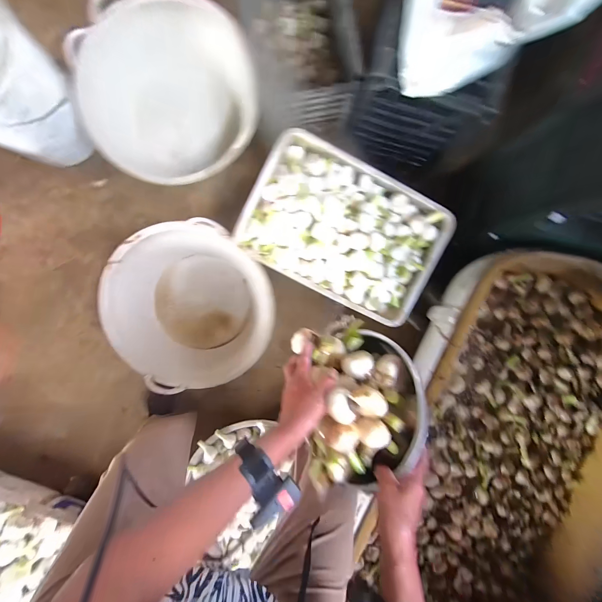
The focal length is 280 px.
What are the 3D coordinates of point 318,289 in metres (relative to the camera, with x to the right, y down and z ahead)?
(0.051, -0.034, 0.801)

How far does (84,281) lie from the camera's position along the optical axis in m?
1.006

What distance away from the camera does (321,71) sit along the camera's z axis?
95.9 cm

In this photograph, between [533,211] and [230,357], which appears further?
[230,357]

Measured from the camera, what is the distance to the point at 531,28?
0.493 m

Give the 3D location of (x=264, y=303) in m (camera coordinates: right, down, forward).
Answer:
(-0.123, 0.007, 0.919)

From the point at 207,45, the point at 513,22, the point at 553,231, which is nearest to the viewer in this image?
the point at 513,22

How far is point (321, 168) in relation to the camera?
0.744 metres

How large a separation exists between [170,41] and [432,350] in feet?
3.859

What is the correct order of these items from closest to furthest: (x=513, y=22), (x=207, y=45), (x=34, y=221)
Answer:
(x=513, y=22), (x=207, y=45), (x=34, y=221)

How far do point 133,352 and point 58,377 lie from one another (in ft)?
1.684

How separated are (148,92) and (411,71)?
2.620 feet

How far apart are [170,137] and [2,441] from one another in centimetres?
138.4

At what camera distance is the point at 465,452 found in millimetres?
882

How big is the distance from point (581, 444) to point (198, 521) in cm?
121.3

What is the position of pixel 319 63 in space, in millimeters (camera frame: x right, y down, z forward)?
(64, -813, 949)

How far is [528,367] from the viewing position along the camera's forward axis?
0.878 metres

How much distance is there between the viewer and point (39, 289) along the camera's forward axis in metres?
1.063

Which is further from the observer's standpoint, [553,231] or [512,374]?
[512,374]

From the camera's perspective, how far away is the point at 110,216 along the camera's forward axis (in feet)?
3.372

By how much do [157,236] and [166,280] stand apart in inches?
5.96

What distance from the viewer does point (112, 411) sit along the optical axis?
1097mm

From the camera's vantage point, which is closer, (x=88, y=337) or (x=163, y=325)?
(x=163, y=325)
